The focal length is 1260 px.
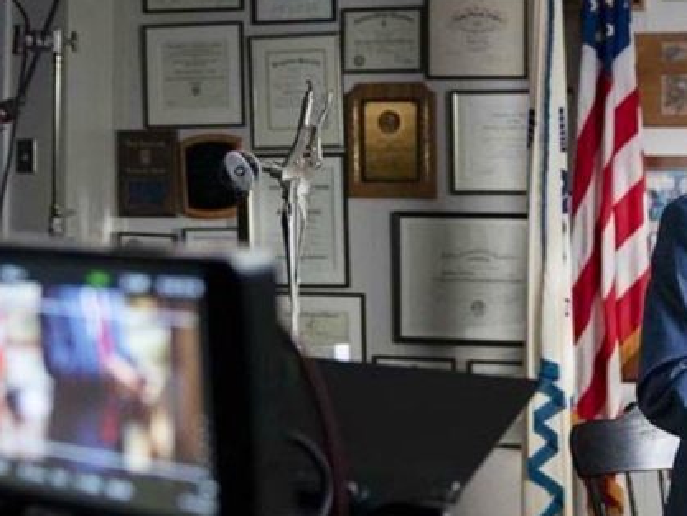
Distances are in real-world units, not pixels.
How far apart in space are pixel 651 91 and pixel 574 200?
47 centimetres

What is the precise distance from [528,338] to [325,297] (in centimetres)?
76

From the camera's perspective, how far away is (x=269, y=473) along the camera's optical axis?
622mm

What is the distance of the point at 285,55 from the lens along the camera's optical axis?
3.94m

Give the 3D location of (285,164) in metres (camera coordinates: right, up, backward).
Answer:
(-0.13, 0.21, -2.81)

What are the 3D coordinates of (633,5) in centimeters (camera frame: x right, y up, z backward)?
(85, 74, -362)

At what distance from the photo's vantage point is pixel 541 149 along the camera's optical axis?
3.39 metres

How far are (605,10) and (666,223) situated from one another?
1704mm

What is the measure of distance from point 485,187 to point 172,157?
1.02 meters

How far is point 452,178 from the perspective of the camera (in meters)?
3.81

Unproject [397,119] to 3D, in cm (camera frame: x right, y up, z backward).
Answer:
(17, 42, -385)

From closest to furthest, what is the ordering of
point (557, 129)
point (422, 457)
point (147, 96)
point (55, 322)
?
point (55, 322)
point (422, 457)
point (557, 129)
point (147, 96)

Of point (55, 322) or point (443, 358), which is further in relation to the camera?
point (443, 358)

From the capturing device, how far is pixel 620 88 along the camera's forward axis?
3.37 m

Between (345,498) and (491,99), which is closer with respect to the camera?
(345,498)

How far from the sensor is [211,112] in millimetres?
4040

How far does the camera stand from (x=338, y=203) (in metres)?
3.94

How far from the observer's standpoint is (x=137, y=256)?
0.62 metres

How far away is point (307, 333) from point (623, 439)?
201cm

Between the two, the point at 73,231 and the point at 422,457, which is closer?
the point at 422,457

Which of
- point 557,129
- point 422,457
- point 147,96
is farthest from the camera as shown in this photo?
point 147,96

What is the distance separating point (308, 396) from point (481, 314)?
3.02 meters

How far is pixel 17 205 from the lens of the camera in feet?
13.5
